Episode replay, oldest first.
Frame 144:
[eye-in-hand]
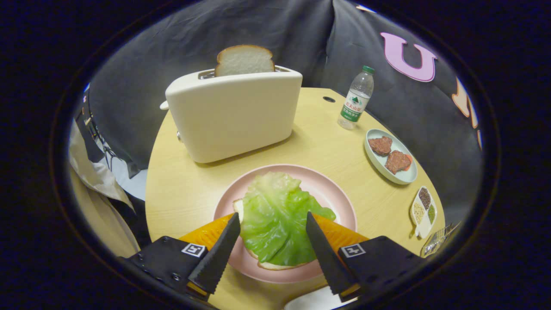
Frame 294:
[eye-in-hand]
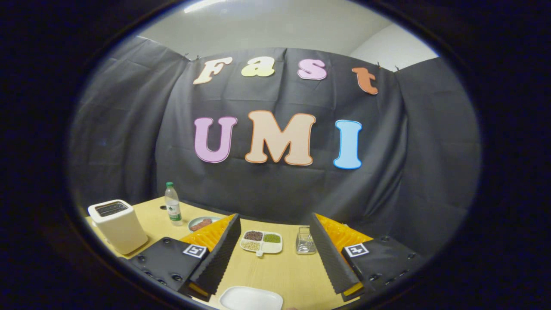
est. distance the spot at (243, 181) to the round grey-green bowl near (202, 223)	13 inches.
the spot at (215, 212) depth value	29 inches.
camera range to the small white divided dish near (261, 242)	18 inches.
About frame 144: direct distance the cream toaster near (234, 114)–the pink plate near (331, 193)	8 inches.
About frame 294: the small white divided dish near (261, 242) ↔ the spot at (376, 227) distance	30 inches.
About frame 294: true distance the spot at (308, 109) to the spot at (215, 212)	34 inches.
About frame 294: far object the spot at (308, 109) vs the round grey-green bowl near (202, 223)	The spot at (308, 109).
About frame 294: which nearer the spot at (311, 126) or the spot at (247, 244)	The spot at (247, 244).
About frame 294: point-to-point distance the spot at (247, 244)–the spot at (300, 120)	28 inches.
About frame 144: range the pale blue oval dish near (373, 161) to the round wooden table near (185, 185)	16 inches.
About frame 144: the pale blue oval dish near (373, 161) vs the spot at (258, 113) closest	The spot at (258, 113).
